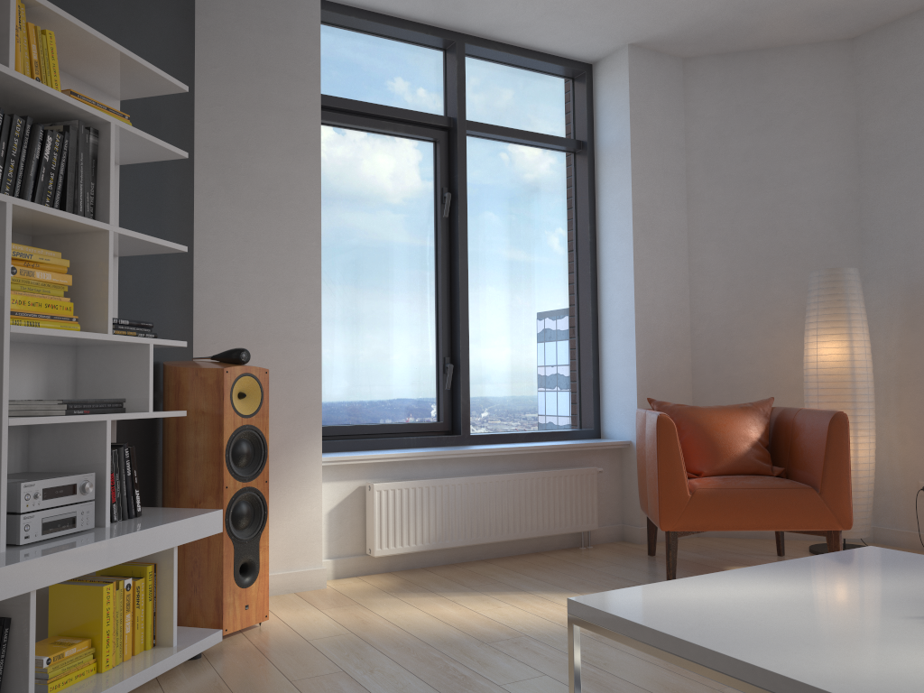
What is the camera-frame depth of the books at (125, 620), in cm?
253.8
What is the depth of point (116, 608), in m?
2.469
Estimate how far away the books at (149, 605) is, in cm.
264.6
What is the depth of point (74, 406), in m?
2.509
